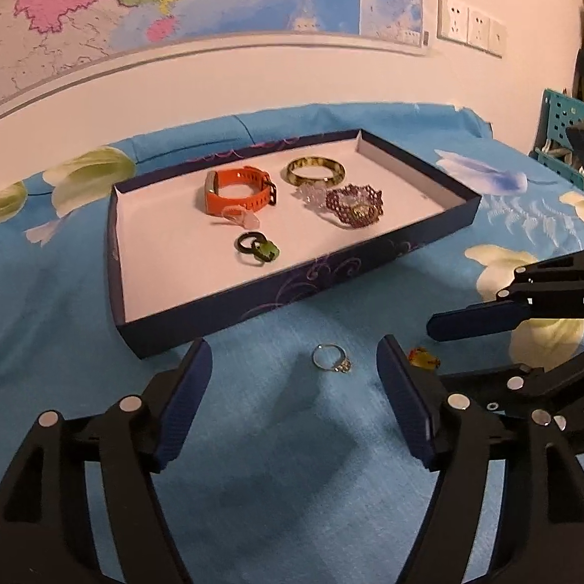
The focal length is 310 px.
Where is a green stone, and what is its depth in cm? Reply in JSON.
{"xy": [266, 250], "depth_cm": 21.6}
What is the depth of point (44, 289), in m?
0.188
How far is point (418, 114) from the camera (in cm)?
46.2
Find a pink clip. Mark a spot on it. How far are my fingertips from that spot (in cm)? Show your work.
Where the fingertips would meet: pixel (292, 342), depth ≈ 13.1 cm
Pink clip: pixel (239, 215), depth ≈ 24.4 cm
Forward = object depth - fingertip depth = 24.4 - 13.1 = 11.3 cm
Right of the fingertips ≈ -4.3 cm
Down from the fingertips ≈ -7.4 cm
Distance = √(forward² + right² + down²) = √(11.3² + (-4.3)² + (-7.4)²) = 14.2 cm
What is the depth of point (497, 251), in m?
0.226
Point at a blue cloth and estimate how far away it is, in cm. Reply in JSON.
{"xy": [294, 480], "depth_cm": 11.0}
